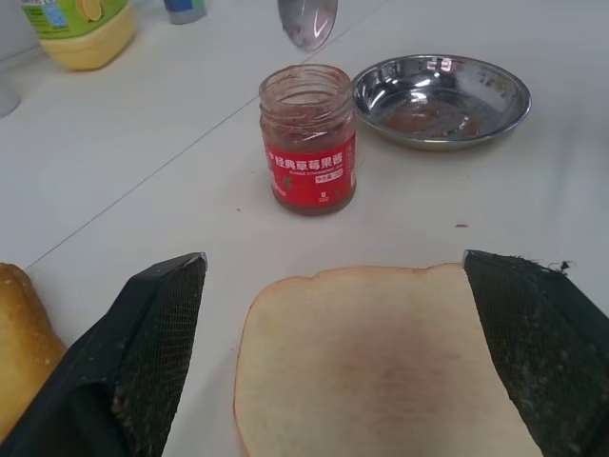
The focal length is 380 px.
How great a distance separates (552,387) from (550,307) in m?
0.014

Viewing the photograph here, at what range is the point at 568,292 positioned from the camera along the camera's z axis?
0.070 metres

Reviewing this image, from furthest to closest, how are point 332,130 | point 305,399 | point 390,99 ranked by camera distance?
1. point 390,99
2. point 332,130
3. point 305,399

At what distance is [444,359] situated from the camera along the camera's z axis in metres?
0.162

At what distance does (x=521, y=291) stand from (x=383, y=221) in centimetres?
16.4

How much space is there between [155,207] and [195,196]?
29 millimetres

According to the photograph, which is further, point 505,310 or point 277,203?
point 277,203

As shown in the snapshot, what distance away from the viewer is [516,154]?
0.273 metres

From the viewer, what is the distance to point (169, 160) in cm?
30.6

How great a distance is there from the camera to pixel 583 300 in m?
0.068

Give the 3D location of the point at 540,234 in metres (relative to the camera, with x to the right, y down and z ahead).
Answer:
(0.138, 0.001, 0.219)

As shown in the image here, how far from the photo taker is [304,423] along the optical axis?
0.149m

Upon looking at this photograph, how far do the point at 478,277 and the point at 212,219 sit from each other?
7.46 inches

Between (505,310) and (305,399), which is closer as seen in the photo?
(505,310)

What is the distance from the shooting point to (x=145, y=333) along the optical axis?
2.57 inches

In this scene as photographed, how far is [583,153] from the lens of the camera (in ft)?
0.872

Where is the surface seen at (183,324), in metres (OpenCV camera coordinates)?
(-0.027, 0.020, 0.084)

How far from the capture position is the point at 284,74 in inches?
8.60

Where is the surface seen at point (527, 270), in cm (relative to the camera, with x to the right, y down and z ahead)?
(4.7, 0.8, 7.8)

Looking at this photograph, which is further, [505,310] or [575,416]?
[505,310]

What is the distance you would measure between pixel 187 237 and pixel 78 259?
7.0 cm

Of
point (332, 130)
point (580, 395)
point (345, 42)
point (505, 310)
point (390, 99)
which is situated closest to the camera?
point (580, 395)

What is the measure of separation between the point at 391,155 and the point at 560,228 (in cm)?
12.0
